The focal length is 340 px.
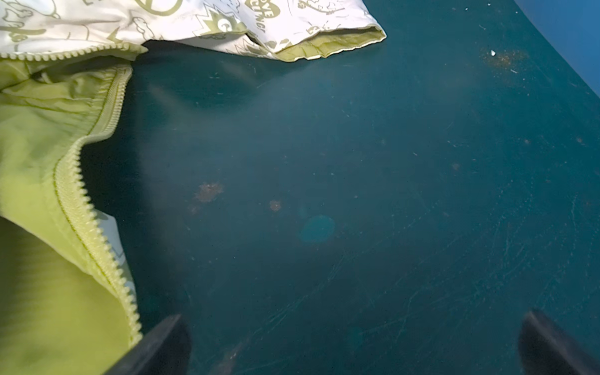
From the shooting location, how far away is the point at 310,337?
0.166m

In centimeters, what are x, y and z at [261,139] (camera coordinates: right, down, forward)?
(-2.4, -3.2, 22.9)

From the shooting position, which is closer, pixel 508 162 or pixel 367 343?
pixel 367 343

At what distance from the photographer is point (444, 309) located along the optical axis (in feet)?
0.551

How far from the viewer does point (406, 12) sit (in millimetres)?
312

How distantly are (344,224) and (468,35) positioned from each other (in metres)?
0.228

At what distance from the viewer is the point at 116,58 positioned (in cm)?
25.9

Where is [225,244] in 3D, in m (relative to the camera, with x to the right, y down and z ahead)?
(-0.038, 0.027, 0.191)

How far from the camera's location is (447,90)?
251 mm

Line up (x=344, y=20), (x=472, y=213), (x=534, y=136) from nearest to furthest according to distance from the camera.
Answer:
(x=472, y=213) < (x=534, y=136) < (x=344, y=20)

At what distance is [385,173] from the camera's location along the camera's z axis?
0.212 meters

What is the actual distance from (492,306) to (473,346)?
0.072 feet

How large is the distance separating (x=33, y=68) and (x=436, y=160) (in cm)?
26.5

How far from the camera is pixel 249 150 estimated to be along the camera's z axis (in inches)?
8.84

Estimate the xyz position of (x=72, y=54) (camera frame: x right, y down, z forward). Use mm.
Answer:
(-134, -76, 214)

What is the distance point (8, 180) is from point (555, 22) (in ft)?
1.403

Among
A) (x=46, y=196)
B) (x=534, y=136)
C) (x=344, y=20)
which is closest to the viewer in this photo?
(x=46, y=196)

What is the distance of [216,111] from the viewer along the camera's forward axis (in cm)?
24.5

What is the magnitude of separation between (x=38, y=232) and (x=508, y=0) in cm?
42.9

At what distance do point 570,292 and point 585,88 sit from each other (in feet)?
0.590

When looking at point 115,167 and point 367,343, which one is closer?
point 367,343

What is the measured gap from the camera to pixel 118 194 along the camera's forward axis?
211 mm

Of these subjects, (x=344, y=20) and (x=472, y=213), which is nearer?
(x=472, y=213)
